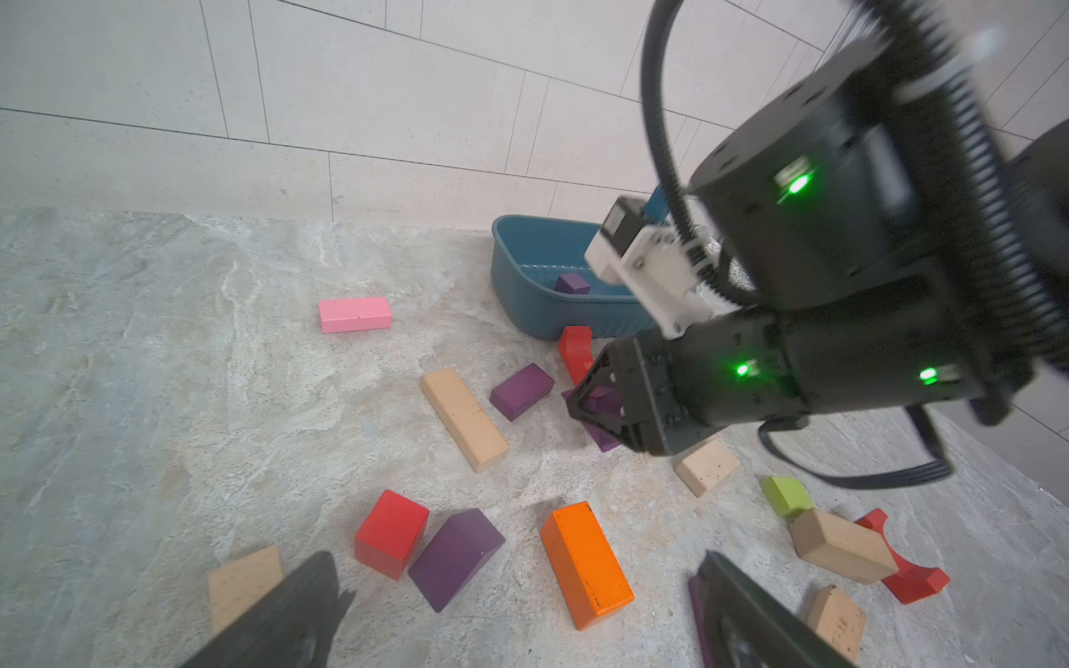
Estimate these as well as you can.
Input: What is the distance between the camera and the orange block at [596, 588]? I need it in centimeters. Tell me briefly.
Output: Measured from the camera, the orange block at [596, 588] is 21.6 cm away.
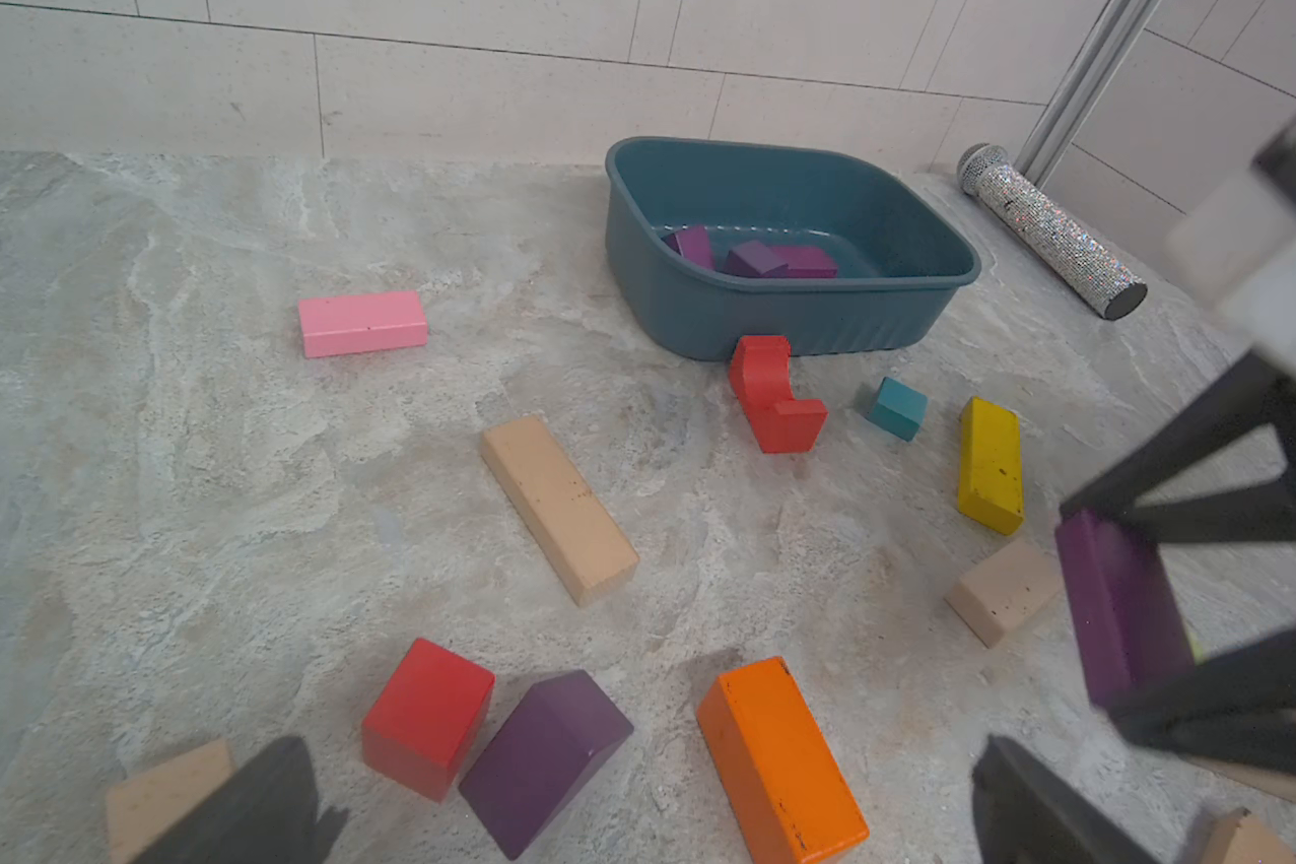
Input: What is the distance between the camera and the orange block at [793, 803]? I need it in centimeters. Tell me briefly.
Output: Measured from the camera, the orange block at [793, 803] is 21.9 cm away.
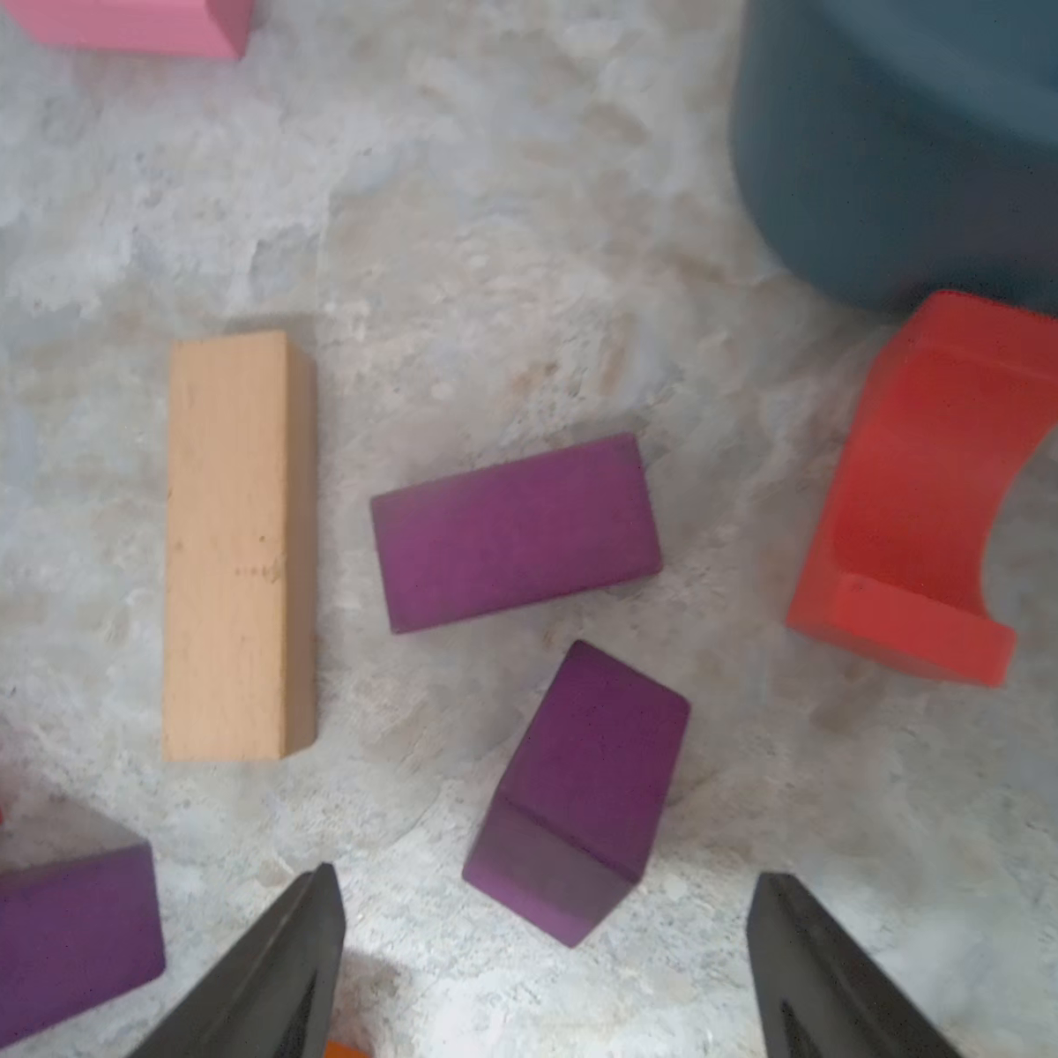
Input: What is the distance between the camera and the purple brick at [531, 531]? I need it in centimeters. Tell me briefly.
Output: Measured from the camera, the purple brick at [531, 531] is 12.5 cm away.
